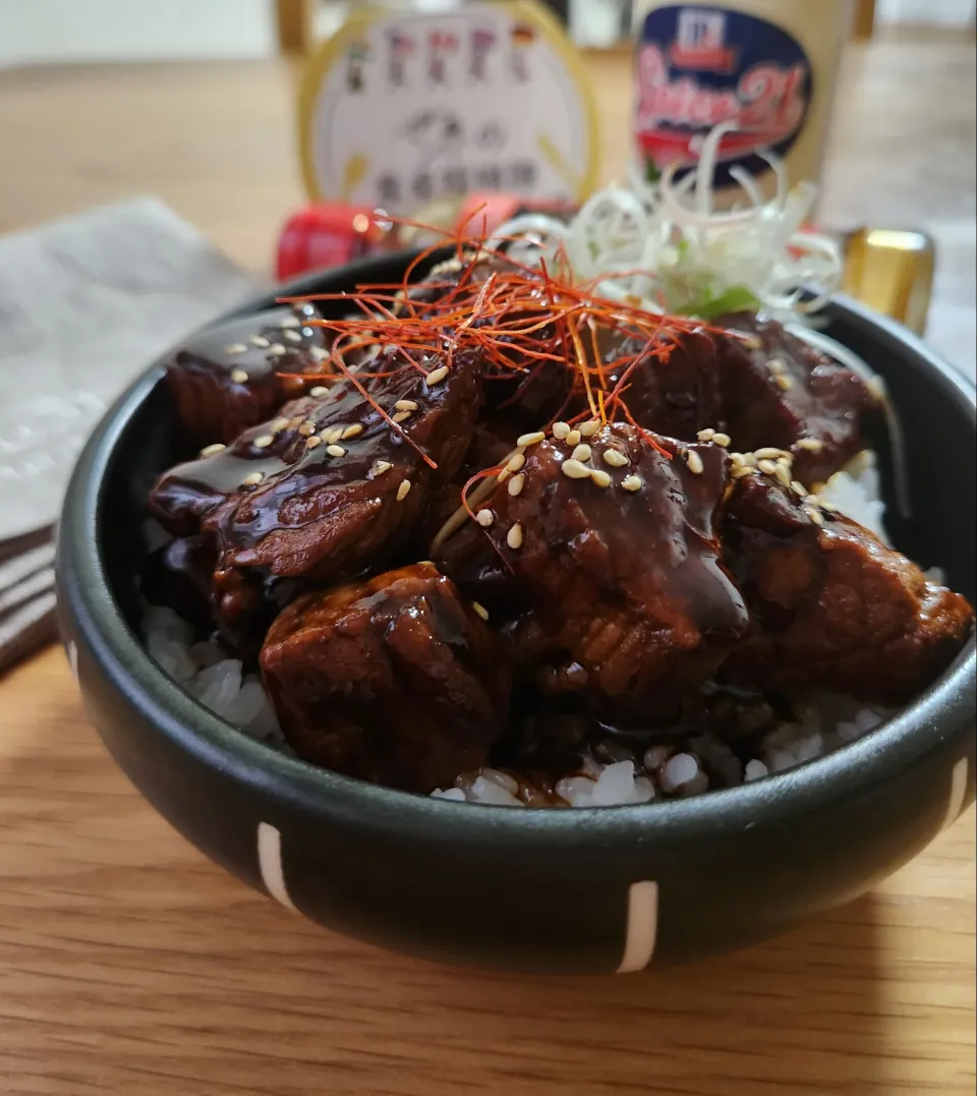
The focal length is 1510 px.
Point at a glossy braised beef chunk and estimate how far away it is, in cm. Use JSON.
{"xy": [325, 481], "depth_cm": 24.1}
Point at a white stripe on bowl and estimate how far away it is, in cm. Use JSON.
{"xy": [640, 926], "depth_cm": 20.6}
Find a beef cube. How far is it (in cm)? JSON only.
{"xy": [388, 680], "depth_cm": 22.9}
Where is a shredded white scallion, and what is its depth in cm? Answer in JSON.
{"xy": [691, 241], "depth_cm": 32.5}
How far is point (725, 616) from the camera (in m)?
0.225
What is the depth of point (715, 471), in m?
0.241
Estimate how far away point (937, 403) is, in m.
0.287
